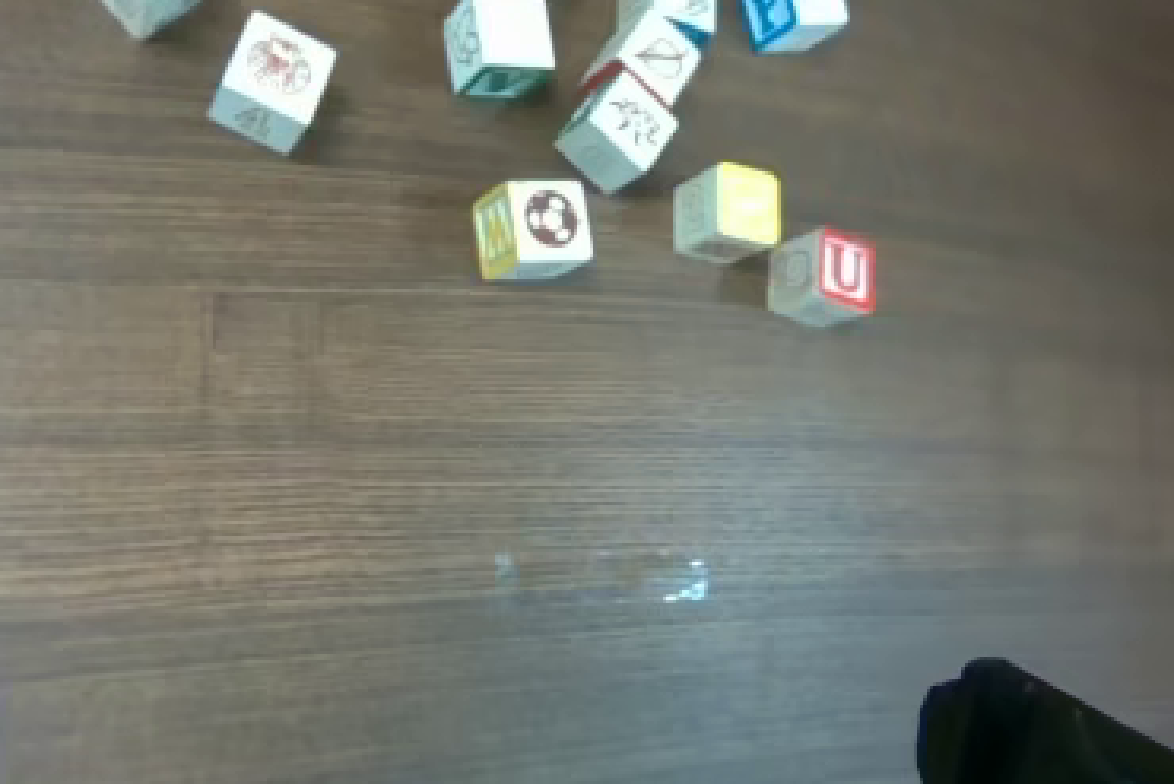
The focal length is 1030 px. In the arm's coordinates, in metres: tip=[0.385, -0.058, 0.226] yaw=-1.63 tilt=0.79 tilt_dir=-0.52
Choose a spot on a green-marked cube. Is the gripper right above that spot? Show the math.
Green-marked cube: at (502, 39)
Going straight down, the gripper lands at: (143, 628)
Offset right in the picture ≈ 0.105 m
Offset up in the picture ≈ 0.204 m
Picture right, in the arm's axes = (cos(yaw), sin(yaw)) = (cos(-1.63), sin(-1.63)) = (-0.059, -0.998)
Picture up, in the arm's axes = (-sin(yaw), cos(yaw)) = (0.998, -0.059)
Move = offset right × picture right + offset up × picture up = 0.105 × (-0.059, -0.998) + 0.204 × (0.998, -0.059) = (0.197, -0.117) m
New position = tip + move = (0.385, -0.058) + (0.197, -0.117) = (0.582, -0.175) m
Length of the move = √(0.197² + (-0.117)²) = 0.229 m
Lined up (within 0.02 m)? 0.229 ≥ 0.02, so no
